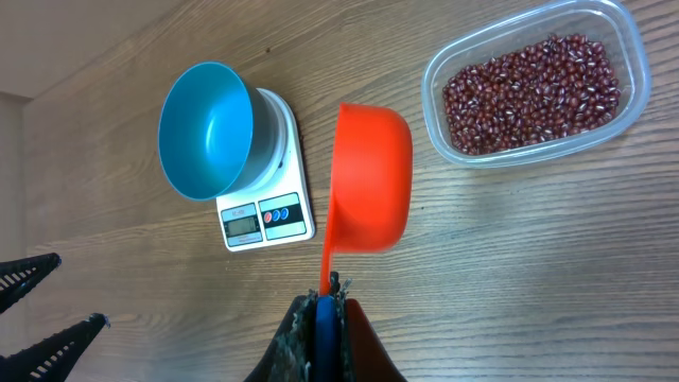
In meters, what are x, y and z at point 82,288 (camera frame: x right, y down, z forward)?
(-0.545, 0.212, 0.731)

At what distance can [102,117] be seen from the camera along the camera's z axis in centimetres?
71.5

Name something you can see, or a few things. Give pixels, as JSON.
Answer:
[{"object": "orange-red plastic scoop", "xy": [371, 175]}]

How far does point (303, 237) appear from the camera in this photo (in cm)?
44.5

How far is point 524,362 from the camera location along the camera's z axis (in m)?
0.33

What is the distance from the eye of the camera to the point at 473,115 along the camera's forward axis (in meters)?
0.32

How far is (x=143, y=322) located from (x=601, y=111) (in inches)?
28.78

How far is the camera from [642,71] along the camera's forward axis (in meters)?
0.24

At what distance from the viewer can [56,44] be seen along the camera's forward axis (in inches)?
26.57

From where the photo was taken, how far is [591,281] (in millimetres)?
309

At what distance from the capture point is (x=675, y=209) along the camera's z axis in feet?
0.93

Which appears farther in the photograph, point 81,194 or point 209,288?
point 81,194

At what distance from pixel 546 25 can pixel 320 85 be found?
26.0 cm

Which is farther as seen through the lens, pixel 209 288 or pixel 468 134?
pixel 209 288

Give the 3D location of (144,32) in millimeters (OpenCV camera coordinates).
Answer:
(-368, -301, 654)

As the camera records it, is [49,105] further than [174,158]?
Yes

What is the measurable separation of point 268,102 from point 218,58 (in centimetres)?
18.4

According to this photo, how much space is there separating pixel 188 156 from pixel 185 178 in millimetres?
40
